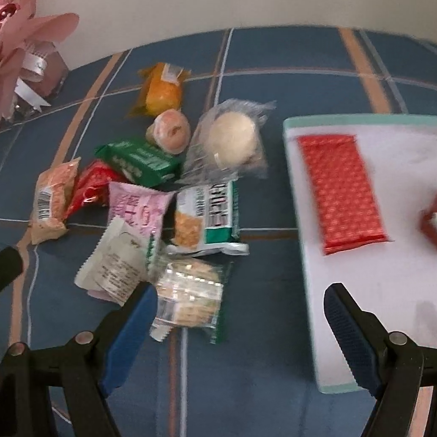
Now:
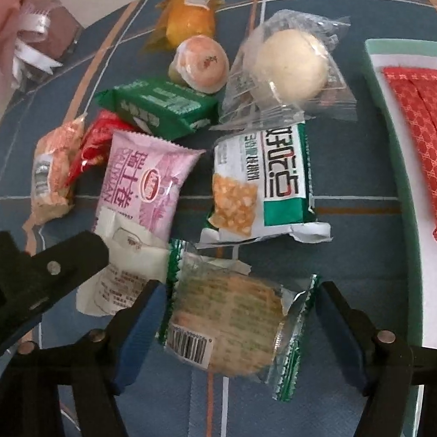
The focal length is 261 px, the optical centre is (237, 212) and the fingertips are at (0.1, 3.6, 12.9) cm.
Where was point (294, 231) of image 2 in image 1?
[223, 247]
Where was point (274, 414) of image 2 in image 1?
[218, 379]
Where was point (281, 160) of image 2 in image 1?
[218, 204]
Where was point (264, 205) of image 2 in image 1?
[205, 231]
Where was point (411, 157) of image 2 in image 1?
[308, 201]
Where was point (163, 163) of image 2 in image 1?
[151, 200]
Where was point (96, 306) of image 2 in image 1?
[93, 282]
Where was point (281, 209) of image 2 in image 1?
[216, 234]
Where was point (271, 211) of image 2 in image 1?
[209, 234]
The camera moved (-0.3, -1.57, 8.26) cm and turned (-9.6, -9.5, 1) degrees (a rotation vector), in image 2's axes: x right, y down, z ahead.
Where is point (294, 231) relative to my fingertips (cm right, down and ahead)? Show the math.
Same point in image 1: (223, 247)
Lens distortion: small
With the camera's turn undone = (223, 247) rotated by (9.6, 9.5, -1) degrees = (267, 203)
Shift in y = 203 − 231 = -28 px
Pixels from centre = 203 − 212 = -9 px
Depth = (focal length × move down − pixels from centre × move ahead) ÷ shift = (261 × (-1.57) − (-9) × 8.26) ÷ (-28) = (-409.77 − (-74.34)) ÷ (-28) = -335.43 ÷ (-28) = 12.0 cm
Right of the camera = (x − centre x) × depth ÷ focal length = (294 − 237) × 12.0 ÷ 261 = 2.6 cm
Down from the camera = (y − centre y) × depth ÷ focal length = (231 − 212) × 12.0 ÷ 261 = 0.9 cm
Offset = (right, down, depth) − fingertips = (2.6, 0.9, 12.0) − (0.1, 3.6, 12.9) = (2.5, -2.7, -0.9) cm
Between the fingers? no
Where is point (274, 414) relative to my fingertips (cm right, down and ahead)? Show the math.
Same point in image 1: (218, 379)
Lens distortion: too large to triangulate
Depth ≈ 11.4 cm
Right of the camera ≈ 2.1 cm
Down from the camera ≈ 11.5 cm
Offset = (right, down, depth) − fingertips = (2.1, 11.5, 11.4) − (0.1, 3.6, 12.9) = (2.0, 7.9, -1.5) cm
Between the fingers? no
